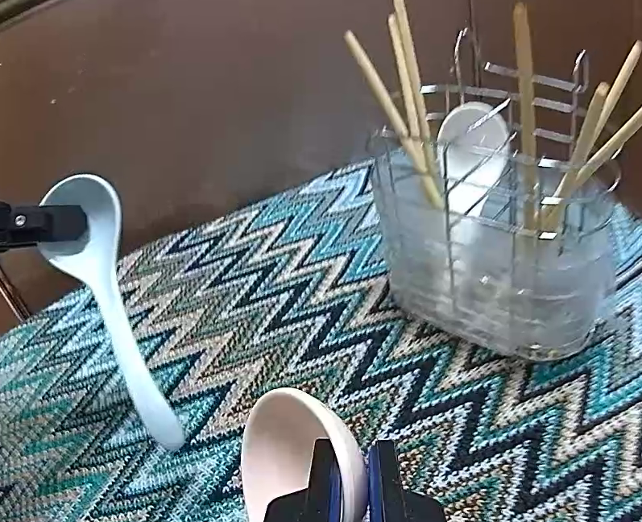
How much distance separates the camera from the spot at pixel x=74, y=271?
23.2 cm.

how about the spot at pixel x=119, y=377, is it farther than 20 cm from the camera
Yes.

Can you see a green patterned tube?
No.

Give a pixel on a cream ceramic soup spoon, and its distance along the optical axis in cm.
x=287, y=440, 12.8 cm

